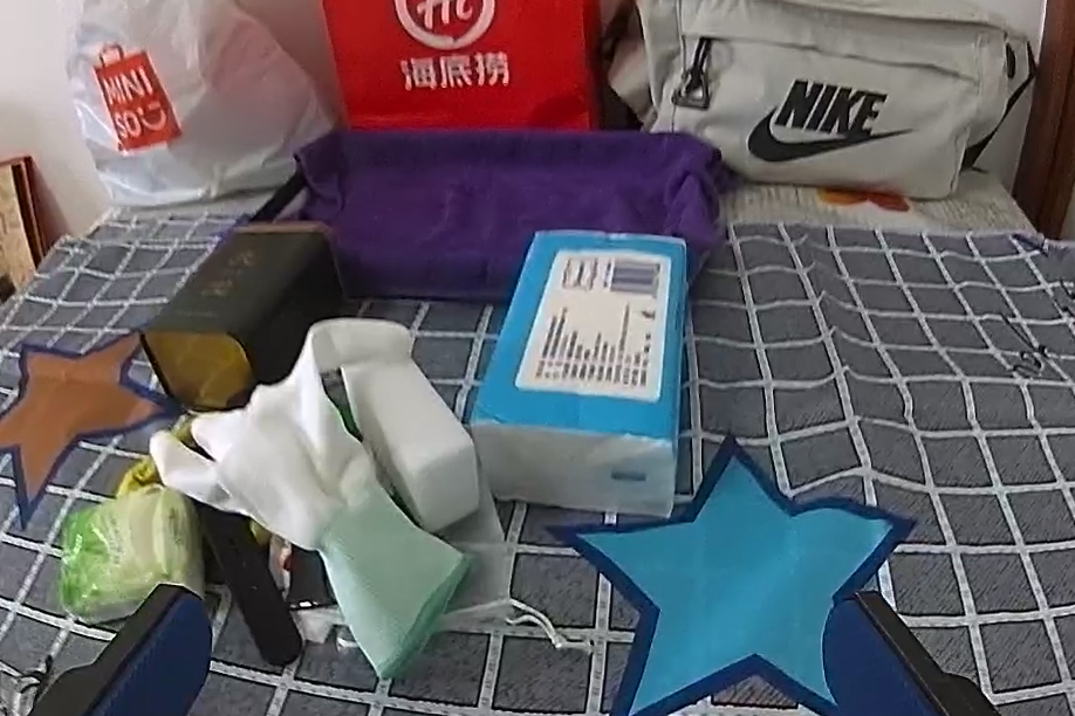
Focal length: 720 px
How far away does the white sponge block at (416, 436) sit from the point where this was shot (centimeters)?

29.5 cm

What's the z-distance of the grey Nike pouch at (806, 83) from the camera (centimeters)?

51.1 cm

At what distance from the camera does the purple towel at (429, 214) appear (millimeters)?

560 mm

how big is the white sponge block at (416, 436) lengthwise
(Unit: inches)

3.2 in

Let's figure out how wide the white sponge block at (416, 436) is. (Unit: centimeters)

3.7 cm

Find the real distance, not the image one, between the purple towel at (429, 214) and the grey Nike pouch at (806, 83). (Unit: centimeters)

32.4 cm

